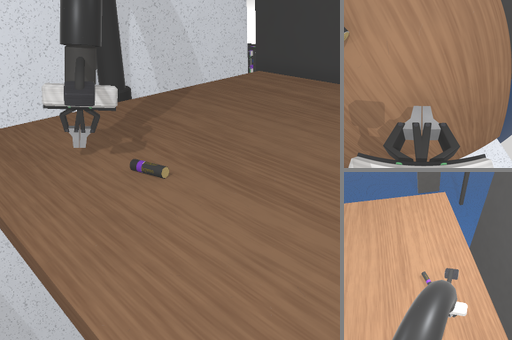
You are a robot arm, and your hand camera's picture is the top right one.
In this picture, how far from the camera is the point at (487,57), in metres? I'd say 0.132 metres.
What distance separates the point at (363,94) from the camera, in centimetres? I'd say 12.0 centimetres.
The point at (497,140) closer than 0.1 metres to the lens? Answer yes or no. No.
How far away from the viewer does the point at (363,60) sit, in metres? Estimated at 0.102 metres.
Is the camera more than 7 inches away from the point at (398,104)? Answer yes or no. No.
